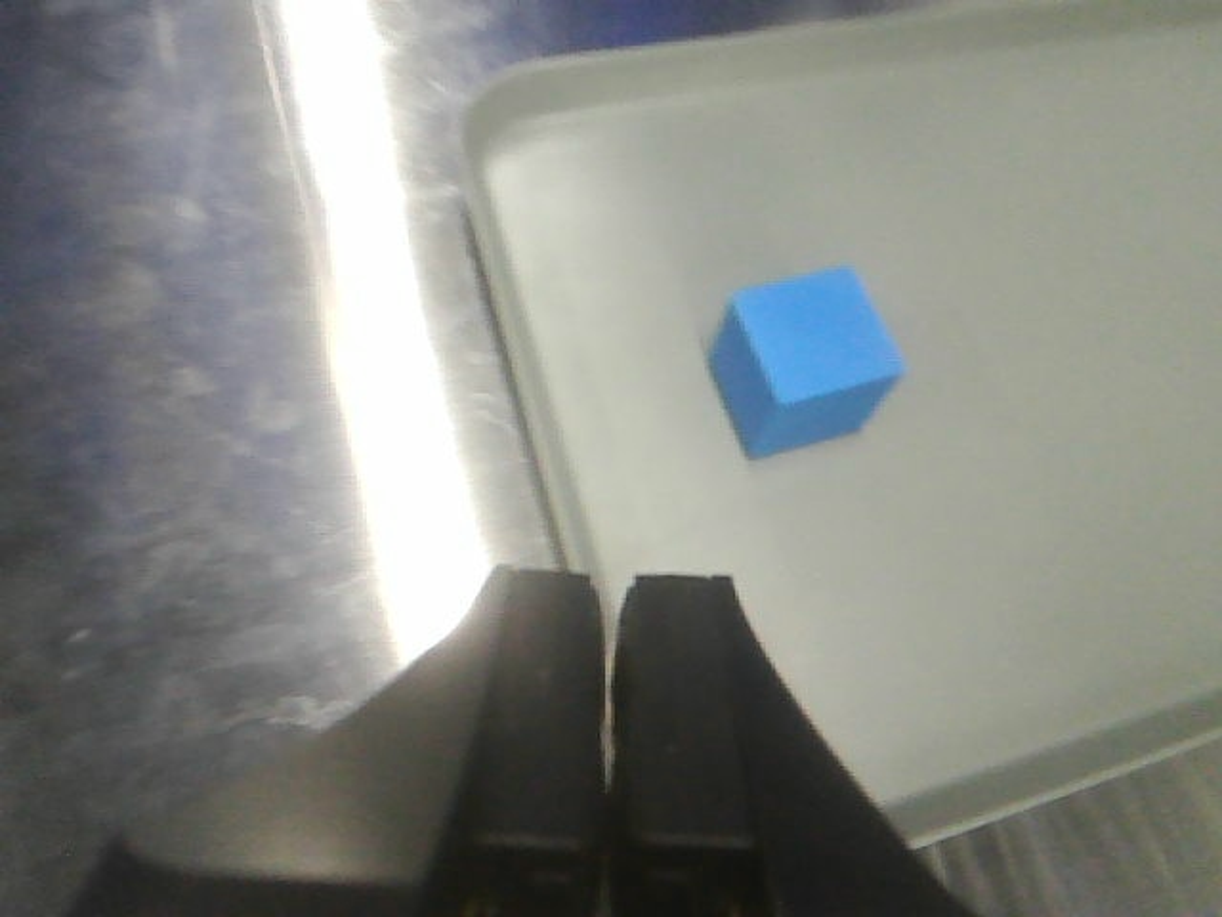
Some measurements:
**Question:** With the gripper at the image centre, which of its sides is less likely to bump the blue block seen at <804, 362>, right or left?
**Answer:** left

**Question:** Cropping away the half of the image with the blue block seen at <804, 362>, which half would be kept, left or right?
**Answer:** left

